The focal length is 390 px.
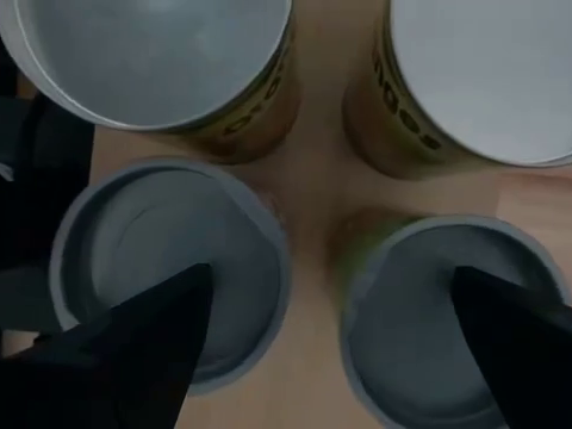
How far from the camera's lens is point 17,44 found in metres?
0.09

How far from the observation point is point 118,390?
6.2 cm

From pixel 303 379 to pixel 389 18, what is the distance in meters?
0.17

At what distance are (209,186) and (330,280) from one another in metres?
0.10

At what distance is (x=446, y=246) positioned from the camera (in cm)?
11.3

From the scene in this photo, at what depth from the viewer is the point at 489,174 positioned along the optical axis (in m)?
0.18

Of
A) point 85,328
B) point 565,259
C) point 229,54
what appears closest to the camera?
point 85,328

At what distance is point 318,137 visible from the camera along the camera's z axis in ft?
0.61

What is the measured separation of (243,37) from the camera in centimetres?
8.8

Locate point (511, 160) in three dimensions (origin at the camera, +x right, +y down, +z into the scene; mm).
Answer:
(52, -13, 86)

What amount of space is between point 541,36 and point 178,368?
111 mm

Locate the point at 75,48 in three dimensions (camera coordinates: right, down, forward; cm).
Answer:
(-4.9, -3.9, 9.2)

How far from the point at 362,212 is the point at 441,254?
0.07 m

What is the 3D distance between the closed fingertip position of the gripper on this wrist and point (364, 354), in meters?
0.02

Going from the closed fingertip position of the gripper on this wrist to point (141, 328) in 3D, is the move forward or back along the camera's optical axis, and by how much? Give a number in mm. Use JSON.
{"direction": "back", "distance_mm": 40}

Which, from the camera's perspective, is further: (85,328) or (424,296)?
(424,296)

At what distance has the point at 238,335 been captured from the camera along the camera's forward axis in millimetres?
118

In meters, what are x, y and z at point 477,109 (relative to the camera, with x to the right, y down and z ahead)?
(0.044, -0.024, 0.086)

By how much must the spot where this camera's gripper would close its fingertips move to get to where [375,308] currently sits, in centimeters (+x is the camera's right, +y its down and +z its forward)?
(1.2, 0.8, 0.5)

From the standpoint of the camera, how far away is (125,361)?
64 millimetres

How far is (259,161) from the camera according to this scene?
18.8 centimetres

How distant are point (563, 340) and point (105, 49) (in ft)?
0.37

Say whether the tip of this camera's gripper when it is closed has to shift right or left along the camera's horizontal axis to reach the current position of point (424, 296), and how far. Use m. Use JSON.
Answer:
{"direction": "right", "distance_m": 0.027}

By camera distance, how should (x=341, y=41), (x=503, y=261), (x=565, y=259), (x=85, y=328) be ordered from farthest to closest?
1. (x=565, y=259)
2. (x=341, y=41)
3. (x=503, y=261)
4. (x=85, y=328)

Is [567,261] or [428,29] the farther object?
[567,261]

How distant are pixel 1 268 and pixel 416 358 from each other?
6.90 inches

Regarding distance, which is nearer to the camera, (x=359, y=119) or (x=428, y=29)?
(x=428, y=29)
